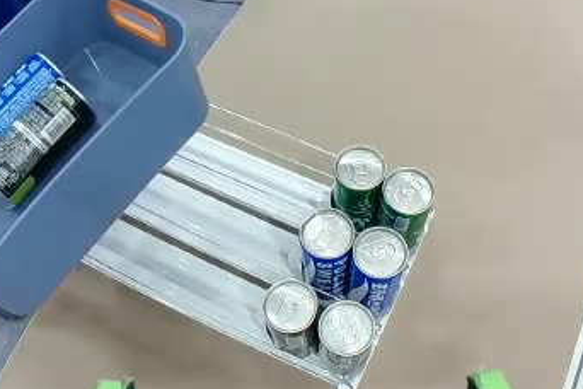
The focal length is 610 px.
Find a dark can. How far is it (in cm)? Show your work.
Position in the image: (409, 190)
Edges: (395, 229), (419, 169)
Apparent size = sqrt((419 - 395)^2 + (229 - 169)^2) = 65 px
Actual size ≈ 6.4 cm
Distance = focal length * actual size / apparent size = 610 * 6.4 / 65 = 60.1 cm
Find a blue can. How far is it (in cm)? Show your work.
Position in the image: (326, 234)
Edges: (302, 255), (350, 255)
Apparent size = 350 - 302 = 48 px
Actual size ≈ 4.4 cm
Distance = focal length * actual size / apparent size = 610 * 4.4 / 48 = 55.9 cm
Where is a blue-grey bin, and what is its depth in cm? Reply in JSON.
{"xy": [125, 36], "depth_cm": 57.3}
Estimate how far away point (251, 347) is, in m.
0.665
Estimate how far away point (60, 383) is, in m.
0.647
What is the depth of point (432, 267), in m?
0.702
